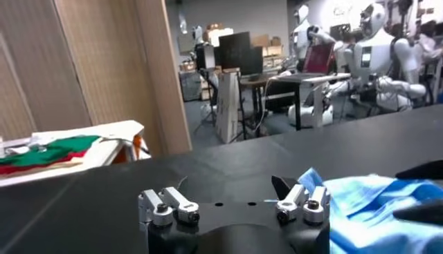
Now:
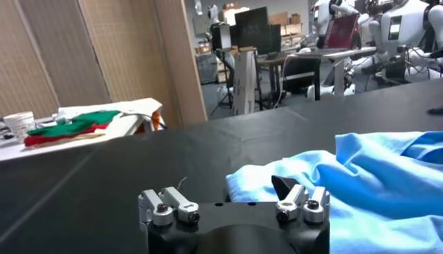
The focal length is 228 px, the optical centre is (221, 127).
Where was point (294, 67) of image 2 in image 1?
[275, 89]
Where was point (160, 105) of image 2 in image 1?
[142, 127]
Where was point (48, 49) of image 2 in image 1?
[24, 65]
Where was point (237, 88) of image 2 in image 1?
[221, 107]
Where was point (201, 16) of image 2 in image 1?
[186, 35]
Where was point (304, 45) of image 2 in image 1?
[284, 68]
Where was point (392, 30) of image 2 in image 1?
[363, 59]
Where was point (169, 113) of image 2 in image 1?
[151, 134]
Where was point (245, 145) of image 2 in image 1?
[228, 181]
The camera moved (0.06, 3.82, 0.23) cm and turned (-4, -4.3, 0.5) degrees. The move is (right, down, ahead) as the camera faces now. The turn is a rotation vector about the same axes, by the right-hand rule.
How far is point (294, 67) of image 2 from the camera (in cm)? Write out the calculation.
Same point in image 1: (275, 89)
Lens distortion: small
Without the rotation = (275, 89) rotated by (4, 4.3, -0.5) degrees = (294, 71)
Parallax in y = 71 - 67 = 4 px, too small to triangulate
Estimated depth: about 372.8 cm
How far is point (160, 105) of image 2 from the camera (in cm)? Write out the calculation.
Same point in image 1: (142, 127)
Lens distortion: small
Without the rotation = (142, 127) rotated by (4, 4.3, -0.5) degrees = (160, 112)
Parallax in y = 112 - 105 = 7 px, too small to triangulate
Estimated depth: about 117.3 cm
